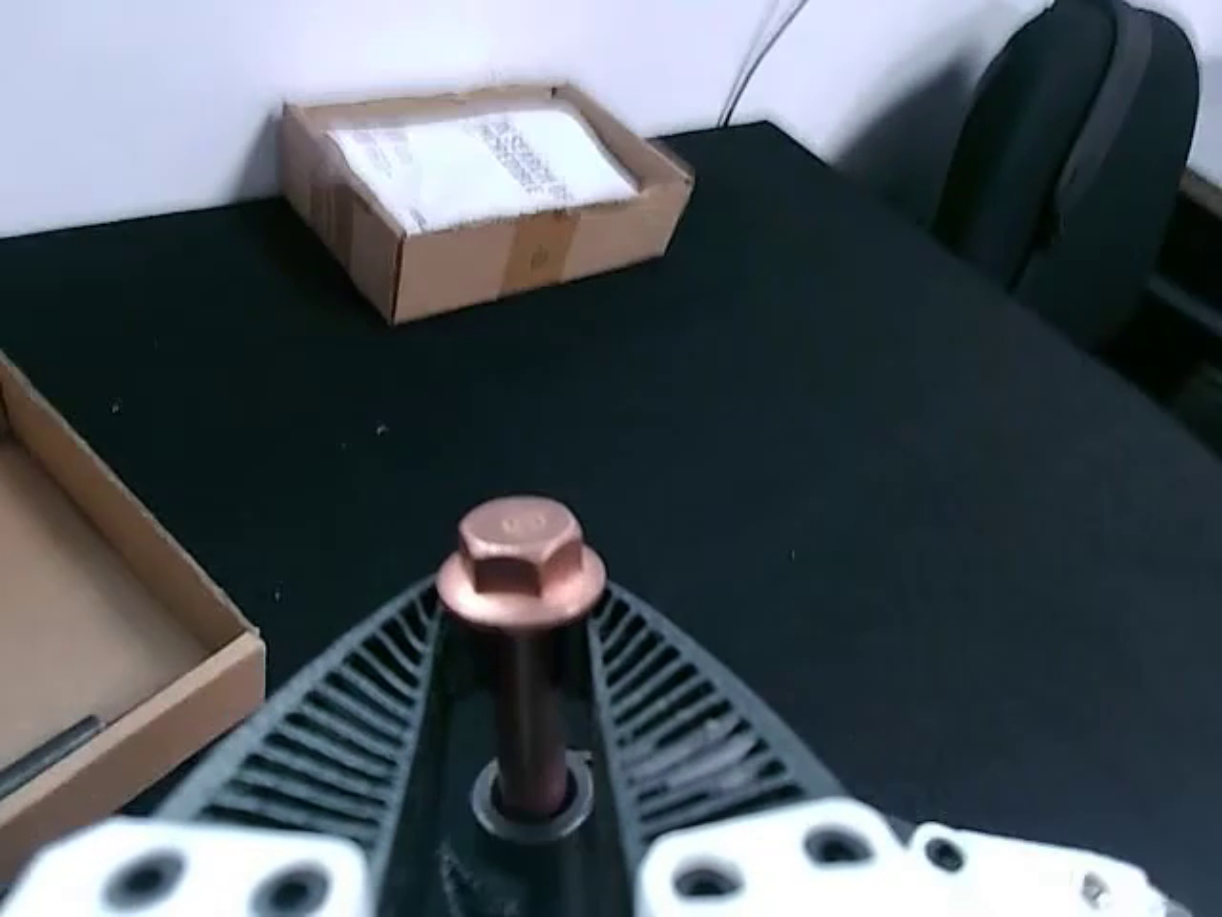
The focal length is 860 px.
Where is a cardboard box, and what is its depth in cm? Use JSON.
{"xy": [478, 262], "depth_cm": 39.5}
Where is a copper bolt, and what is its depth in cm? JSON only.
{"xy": [520, 577], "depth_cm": 9.8}
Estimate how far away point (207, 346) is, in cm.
35.3
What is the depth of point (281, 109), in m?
0.393
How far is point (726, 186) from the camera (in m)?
0.585
